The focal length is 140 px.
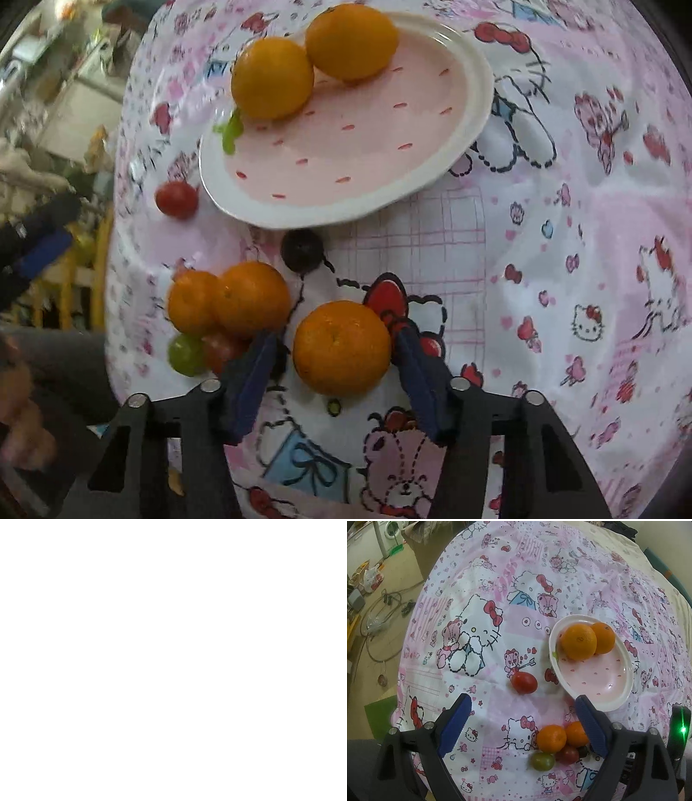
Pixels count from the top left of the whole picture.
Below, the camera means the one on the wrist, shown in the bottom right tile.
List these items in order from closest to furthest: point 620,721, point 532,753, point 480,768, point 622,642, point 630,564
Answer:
point 480,768 < point 532,753 < point 620,721 < point 622,642 < point 630,564

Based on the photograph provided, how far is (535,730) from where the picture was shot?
19.0cm

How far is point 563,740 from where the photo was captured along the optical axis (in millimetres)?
170

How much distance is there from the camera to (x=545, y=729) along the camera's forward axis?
0.182 meters

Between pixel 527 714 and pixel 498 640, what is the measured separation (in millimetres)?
119

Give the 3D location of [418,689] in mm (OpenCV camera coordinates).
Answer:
(-152, 43, 176)

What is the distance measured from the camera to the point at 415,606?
0.225 meters

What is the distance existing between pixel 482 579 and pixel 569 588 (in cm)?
19.9

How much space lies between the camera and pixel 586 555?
40.7cm

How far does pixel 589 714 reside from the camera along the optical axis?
8.5cm

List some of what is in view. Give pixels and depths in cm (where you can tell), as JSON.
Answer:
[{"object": "washing machine", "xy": [389, 530]}, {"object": "pink plate", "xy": [604, 680], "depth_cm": 24.5}, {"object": "green tomato", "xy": [542, 761], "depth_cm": 15.8}, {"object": "red tomato", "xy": [523, 682], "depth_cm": 19.5}]

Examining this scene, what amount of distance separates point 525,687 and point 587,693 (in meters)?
0.117

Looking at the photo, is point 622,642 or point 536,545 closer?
point 622,642

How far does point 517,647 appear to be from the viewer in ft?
0.752

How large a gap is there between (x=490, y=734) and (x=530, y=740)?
0.056 metres

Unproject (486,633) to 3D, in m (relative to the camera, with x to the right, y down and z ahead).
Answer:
(-0.051, -0.041, 0.214)

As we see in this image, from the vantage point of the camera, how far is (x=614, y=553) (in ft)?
1.569

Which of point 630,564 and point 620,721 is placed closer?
point 620,721
